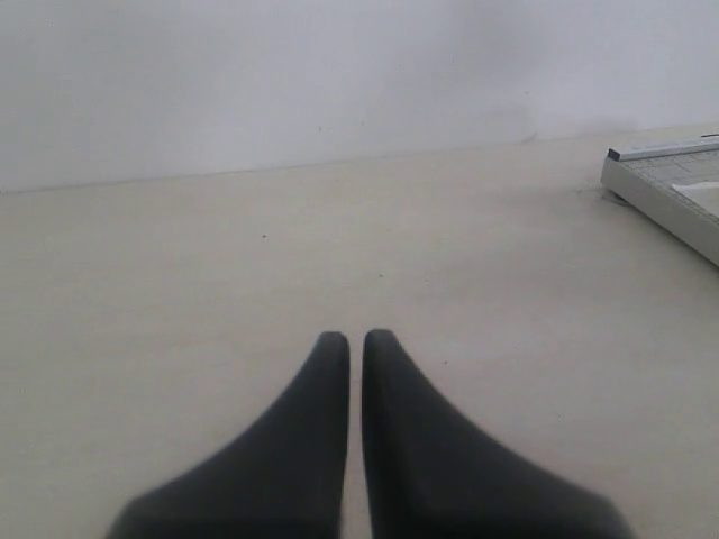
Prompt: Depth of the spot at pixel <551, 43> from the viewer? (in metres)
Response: Approximately 0.654 m.

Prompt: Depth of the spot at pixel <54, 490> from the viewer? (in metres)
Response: Approximately 0.300 m.

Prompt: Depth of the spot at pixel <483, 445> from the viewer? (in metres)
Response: Approximately 0.074 m.

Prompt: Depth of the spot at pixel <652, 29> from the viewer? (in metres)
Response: Approximately 0.666 m.

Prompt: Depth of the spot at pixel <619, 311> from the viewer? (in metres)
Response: Approximately 0.419 m.

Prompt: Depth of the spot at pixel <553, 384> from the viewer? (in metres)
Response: Approximately 0.357 m.

